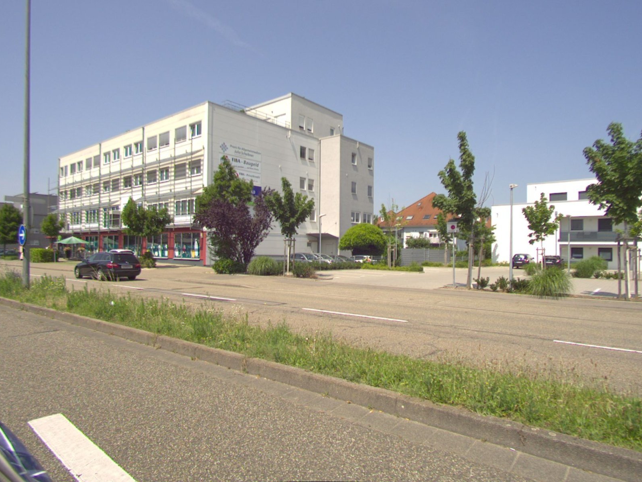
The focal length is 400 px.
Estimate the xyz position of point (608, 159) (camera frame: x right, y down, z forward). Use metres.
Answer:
(9.15, -2.52, 12.66)

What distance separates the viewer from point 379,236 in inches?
1409

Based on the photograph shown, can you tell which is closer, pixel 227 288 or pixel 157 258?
pixel 227 288

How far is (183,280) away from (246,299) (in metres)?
9.22

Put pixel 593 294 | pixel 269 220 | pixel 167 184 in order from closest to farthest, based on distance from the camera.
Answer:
pixel 593 294 < pixel 269 220 < pixel 167 184

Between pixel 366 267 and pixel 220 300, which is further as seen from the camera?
pixel 366 267

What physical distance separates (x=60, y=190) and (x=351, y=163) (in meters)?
42.7

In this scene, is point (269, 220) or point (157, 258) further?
point (157, 258)

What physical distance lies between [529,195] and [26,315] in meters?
48.1

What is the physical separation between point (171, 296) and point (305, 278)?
786 centimetres

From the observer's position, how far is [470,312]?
34.7 ft

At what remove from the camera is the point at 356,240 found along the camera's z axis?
35101mm

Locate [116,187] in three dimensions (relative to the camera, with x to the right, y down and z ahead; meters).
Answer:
(-23.91, -6.03, 46.84)

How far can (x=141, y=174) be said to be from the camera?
140 feet

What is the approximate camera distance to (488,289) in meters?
15.3

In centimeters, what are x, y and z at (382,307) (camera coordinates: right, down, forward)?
(181, 187, 1168)

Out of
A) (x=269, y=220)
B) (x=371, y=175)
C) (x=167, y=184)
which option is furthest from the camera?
(x=371, y=175)

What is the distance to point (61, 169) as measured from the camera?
58151 mm

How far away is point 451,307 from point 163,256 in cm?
3425

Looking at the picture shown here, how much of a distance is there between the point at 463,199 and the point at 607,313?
598 centimetres

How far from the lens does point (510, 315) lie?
10016 mm

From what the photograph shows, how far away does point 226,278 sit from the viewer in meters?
21.6

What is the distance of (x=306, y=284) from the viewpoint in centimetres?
1861
